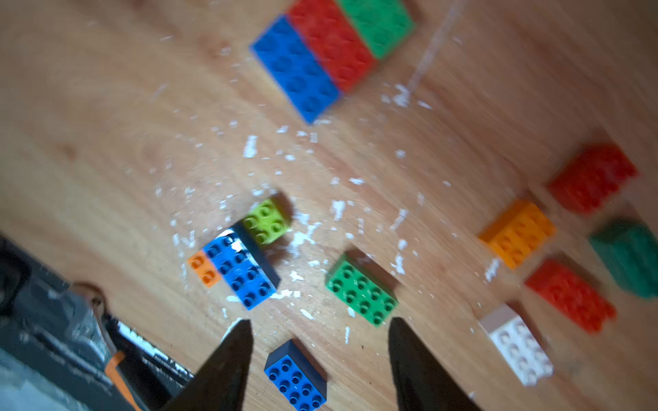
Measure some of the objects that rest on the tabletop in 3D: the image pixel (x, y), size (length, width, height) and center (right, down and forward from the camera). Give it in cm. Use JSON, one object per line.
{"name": "orange toy brick", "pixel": [521, 229], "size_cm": [4.9, 3.6, 2.1], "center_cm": [16.5, 2.2, 21.2]}

